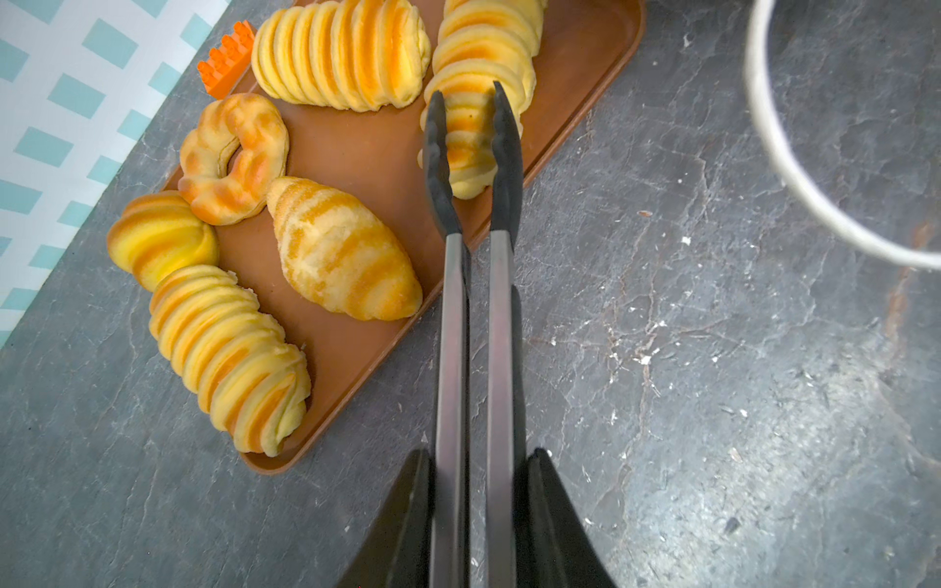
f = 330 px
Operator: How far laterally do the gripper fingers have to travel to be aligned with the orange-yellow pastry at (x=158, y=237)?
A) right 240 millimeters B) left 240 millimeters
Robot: B
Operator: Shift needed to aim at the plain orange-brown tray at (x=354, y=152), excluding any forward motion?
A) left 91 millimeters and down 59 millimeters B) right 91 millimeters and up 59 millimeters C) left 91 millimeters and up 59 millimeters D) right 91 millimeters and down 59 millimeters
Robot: C
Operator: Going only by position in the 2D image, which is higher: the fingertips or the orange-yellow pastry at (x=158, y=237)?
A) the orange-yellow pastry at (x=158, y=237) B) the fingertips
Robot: A
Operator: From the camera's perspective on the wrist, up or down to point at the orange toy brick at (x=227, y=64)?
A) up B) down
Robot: A
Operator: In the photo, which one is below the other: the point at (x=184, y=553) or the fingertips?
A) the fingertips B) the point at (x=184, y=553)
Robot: B
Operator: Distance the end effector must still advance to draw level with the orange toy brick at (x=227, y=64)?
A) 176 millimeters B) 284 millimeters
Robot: B
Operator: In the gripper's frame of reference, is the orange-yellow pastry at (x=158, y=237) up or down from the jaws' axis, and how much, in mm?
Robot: Up 5 millimeters
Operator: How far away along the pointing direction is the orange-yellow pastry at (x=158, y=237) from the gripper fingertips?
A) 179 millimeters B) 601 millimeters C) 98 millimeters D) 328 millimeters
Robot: A
